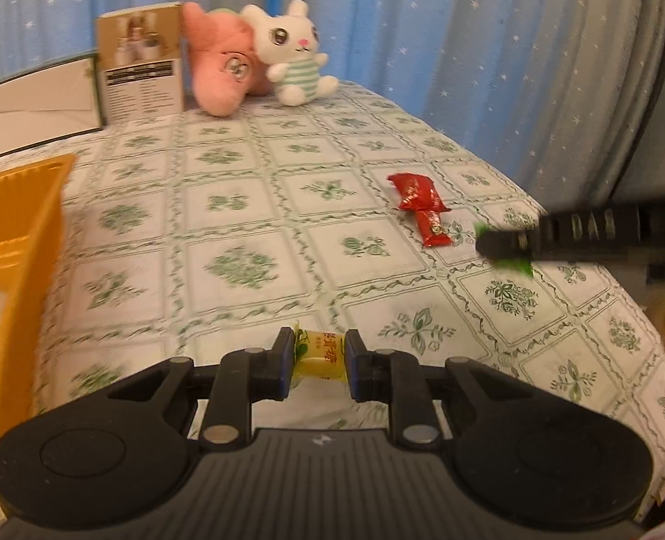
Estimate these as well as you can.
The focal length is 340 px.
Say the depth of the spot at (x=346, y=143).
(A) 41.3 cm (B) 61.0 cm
A
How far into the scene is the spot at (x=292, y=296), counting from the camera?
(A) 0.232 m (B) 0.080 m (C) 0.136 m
A
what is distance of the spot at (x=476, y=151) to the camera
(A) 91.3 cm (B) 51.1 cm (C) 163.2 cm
A
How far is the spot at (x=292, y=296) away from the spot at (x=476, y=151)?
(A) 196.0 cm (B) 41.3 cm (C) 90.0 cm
C
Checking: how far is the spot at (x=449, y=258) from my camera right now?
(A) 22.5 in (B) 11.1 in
B
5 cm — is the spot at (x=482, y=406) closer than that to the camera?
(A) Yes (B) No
B
